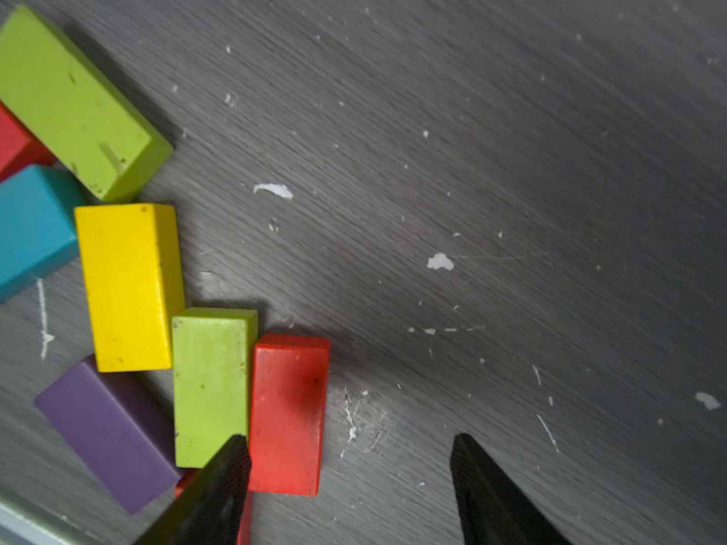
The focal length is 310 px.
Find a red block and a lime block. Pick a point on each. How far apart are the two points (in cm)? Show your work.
Red block: pixel (287, 415), depth ≈ 12.2 cm
Lime block: pixel (208, 382), depth ≈ 12.0 cm
Offset in the image plane ≈ 3.3 cm
Depth offset = 12.2 - 12.0 = 0.2 cm
Distance = √(offset in the image plane² + depth offset²) = √(3.3² + 0.2²) = 3.3 cm
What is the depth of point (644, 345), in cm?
12.9
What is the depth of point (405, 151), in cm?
12.1
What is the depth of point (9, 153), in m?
0.109
